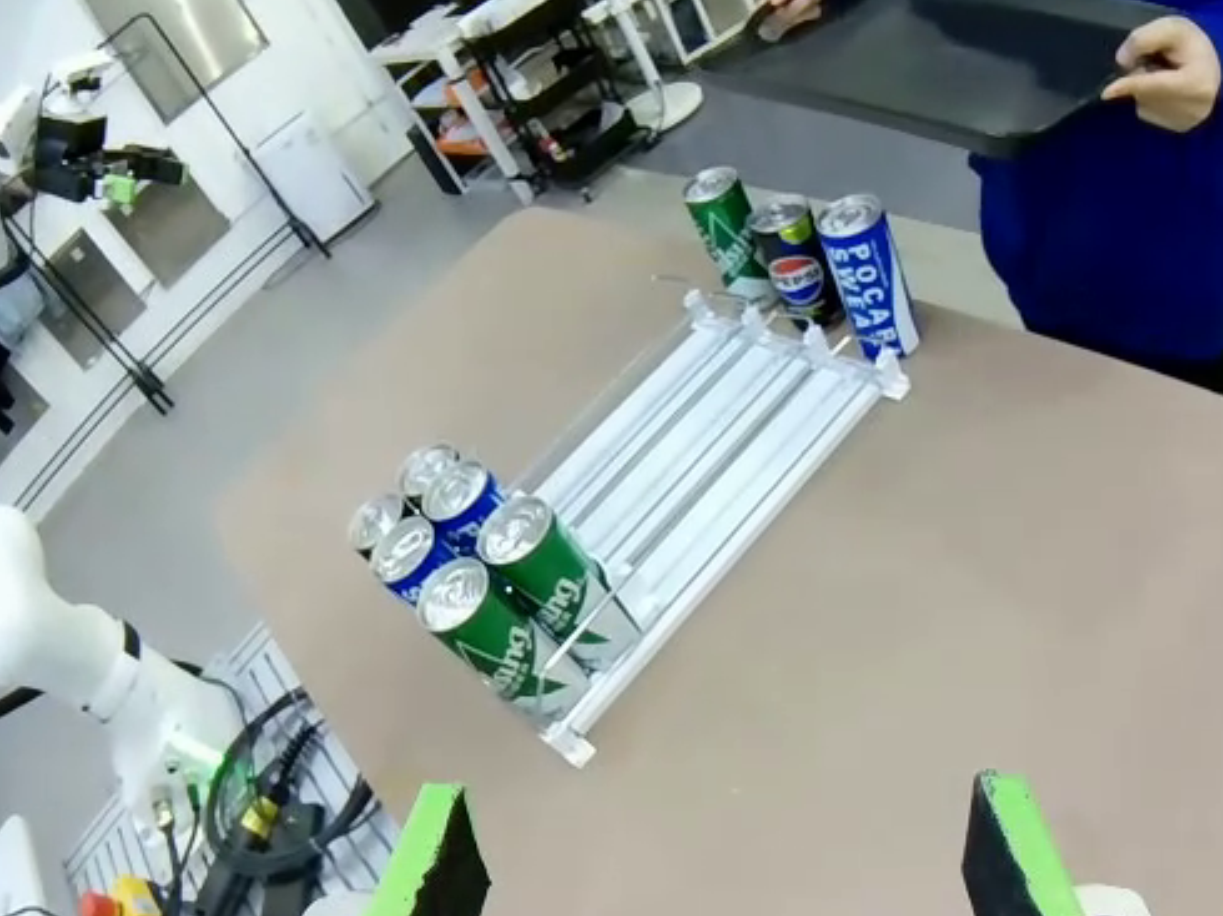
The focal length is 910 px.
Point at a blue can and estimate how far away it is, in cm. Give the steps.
Location: (460, 500)
Edges: (442, 540), (480, 467)
Apparent size = sqrt((480 - 442)^2 + (540 - 467)^2) = 82 px
True size ≈ 5.5 cm
Distance = focal length * true size / apparent size = 910 * 5.5 / 82 = 61.0 cm
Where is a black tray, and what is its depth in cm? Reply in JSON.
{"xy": [977, 63], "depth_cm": 59.2}
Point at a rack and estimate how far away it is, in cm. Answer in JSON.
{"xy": [682, 462], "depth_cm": 72.1}
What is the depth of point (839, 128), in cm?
276.4
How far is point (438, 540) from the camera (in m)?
0.568
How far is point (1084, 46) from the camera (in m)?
0.568
